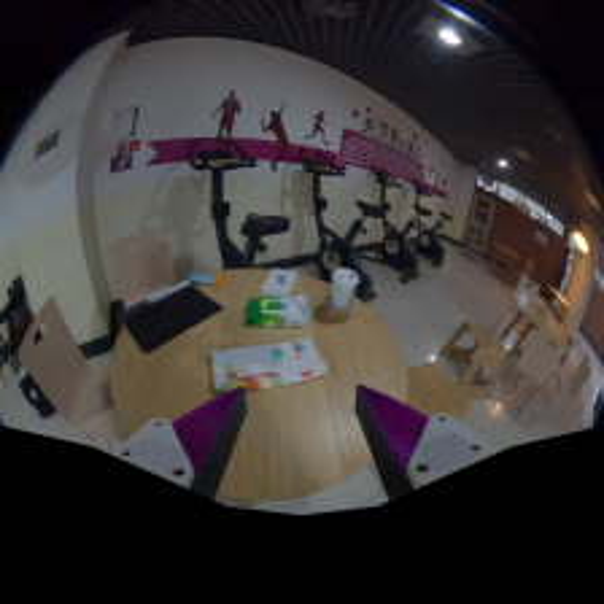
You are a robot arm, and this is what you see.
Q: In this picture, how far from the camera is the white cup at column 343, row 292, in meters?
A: Looks like 0.772m.
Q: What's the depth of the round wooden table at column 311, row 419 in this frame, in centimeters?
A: 48.5cm from the camera.
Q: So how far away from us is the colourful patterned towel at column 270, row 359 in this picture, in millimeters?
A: I'd estimate 604mm.
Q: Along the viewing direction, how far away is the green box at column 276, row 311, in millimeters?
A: It's about 746mm away.
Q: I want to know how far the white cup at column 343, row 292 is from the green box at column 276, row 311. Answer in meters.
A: ~0.229m
